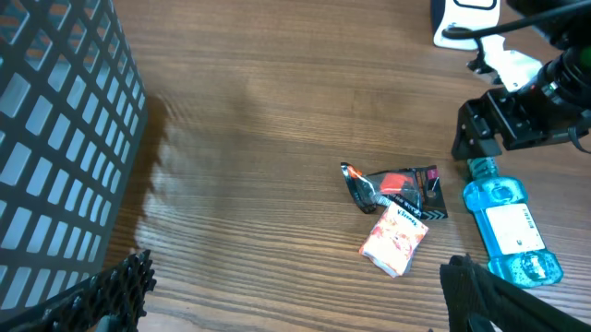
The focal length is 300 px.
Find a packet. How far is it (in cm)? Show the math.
Position in the image: (407, 185)
Opposite edges: (349, 189), (441, 193)
Size in the image = √((441 - 349)² + (193 - 189)²) = 92 px
True size ≈ 12.5 cm
Distance from the camera = focal length · true size / size in the image = 300 · 12.5 / 92 = 40.8 cm
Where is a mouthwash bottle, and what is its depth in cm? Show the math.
Position in the image: (522, 263)
Opposite edges: (482, 235), (530, 213)
Size in the image = √((530 - 482)² + (235 - 213)²) = 53 px
True size ≈ 6.1 cm
Distance from the camera = focal length · true size / size in the image = 300 · 6.1 / 53 = 34.5 cm
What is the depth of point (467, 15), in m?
0.47
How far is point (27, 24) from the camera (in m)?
0.18
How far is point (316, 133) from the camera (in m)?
0.43
